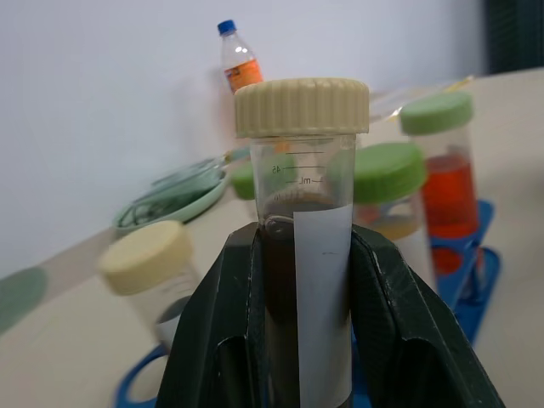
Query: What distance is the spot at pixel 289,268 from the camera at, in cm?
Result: 7.9 centimetres
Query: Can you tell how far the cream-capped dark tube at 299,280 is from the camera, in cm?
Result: 7.9 centimetres
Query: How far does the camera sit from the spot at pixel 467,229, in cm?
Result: 18.1 centimetres
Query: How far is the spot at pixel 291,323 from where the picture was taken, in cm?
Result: 8.2 centimetres
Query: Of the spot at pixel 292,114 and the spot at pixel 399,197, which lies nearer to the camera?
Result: the spot at pixel 292,114
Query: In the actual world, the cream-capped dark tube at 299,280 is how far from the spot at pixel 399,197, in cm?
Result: 5.9 centimetres
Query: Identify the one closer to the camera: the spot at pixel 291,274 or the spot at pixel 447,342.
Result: the spot at pixel 447,342
